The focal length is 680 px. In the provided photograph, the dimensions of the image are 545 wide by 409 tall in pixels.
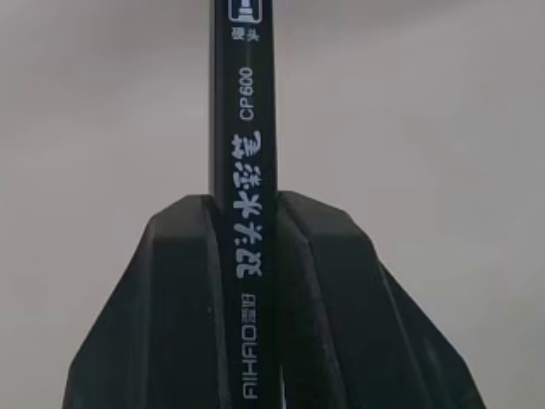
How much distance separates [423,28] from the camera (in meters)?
0.198

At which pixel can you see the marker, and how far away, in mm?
(239,162), 95 mm

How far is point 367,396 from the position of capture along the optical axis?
64mm

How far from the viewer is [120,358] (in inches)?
2.62

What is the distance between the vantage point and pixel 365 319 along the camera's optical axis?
0.070 meters

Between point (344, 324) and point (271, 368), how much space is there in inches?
0.85

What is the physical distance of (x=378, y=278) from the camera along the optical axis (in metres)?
0.076

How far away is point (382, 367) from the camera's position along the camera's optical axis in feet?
0.217

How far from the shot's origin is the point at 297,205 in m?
0.095

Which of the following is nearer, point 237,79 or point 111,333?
point 111,333

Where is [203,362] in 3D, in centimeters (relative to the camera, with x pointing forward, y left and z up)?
(6.5, 0.7, -1.5)

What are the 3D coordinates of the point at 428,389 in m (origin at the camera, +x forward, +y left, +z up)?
(0.066, -0.014, -0.017)

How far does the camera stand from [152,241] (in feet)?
0.269

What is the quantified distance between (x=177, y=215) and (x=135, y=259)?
1.2cm

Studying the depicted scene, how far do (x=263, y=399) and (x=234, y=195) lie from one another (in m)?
0.027
